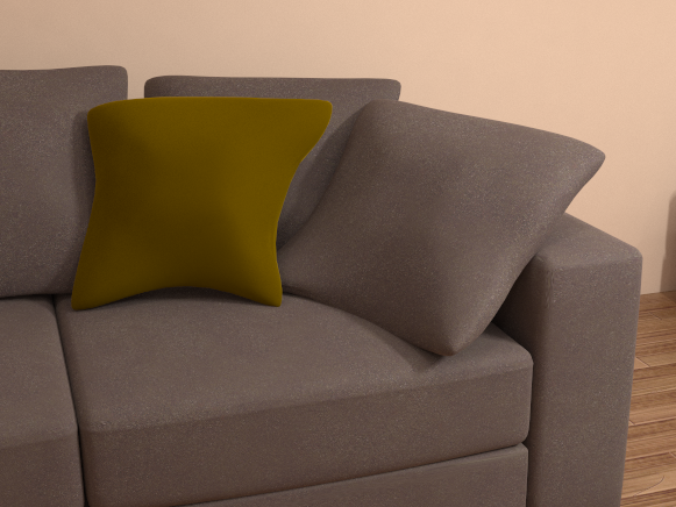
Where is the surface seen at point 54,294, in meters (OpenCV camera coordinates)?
(-0.78, 0.11, 2.80)

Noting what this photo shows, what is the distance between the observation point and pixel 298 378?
221 cm

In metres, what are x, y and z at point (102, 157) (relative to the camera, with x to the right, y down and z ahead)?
(-0.60, -0.25, 2.63)

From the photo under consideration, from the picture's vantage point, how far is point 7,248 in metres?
2.60

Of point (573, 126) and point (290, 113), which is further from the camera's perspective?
point (573, 126)

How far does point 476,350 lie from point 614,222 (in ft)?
6.26

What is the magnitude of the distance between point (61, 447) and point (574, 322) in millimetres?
1157

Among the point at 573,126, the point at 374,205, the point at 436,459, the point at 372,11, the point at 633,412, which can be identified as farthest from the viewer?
the point at 573,126

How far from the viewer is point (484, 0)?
11.9 feet

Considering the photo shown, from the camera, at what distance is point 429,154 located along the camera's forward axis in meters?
2.51

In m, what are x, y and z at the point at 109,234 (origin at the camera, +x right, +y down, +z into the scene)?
(-0.57, -0.05, 2.57)

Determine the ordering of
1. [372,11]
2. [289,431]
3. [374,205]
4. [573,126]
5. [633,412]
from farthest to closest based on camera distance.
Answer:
[573,126]
[372,11]
[633,412]
[374,205]
[289,431]

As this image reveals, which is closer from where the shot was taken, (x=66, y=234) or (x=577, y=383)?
(x=577, y=383)

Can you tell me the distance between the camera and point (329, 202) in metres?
2.65

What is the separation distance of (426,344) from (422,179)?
41cm

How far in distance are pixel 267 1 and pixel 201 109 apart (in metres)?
0.86

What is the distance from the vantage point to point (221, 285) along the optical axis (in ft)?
8.33

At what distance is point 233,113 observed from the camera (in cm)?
263

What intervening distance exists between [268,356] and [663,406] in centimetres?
156

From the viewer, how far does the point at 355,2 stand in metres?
3.47

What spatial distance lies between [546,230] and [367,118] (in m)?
0.64

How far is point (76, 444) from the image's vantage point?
207 centimetres

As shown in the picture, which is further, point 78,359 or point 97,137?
point 97,137
